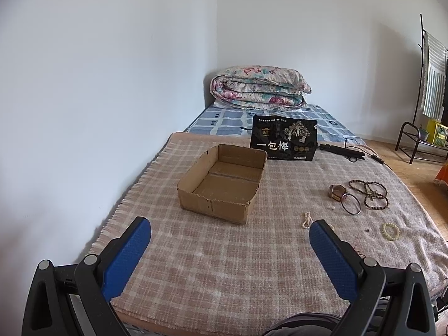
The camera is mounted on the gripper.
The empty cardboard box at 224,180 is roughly 19 centimetres across.
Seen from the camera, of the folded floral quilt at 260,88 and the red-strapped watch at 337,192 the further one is the folded floral quilt.
